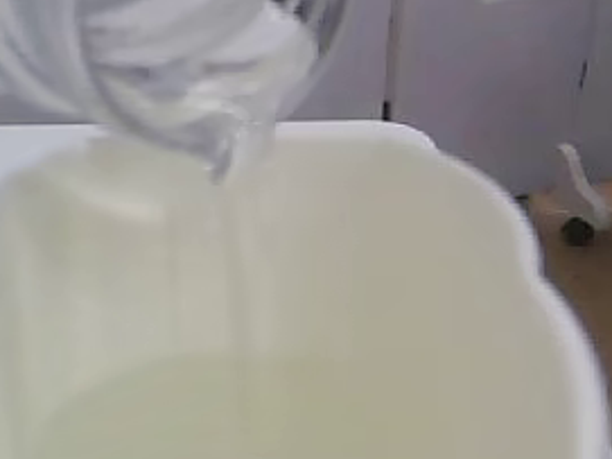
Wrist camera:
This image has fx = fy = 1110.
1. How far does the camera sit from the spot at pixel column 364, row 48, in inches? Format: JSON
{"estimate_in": 69.0}
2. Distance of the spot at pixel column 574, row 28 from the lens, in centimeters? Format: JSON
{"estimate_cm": 188.9}
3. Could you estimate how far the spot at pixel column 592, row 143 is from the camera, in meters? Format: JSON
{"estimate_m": 2.029}
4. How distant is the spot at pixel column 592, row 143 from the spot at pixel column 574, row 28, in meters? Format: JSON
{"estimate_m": 0.237}
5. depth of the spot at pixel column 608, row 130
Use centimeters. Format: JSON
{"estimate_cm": 202.7}
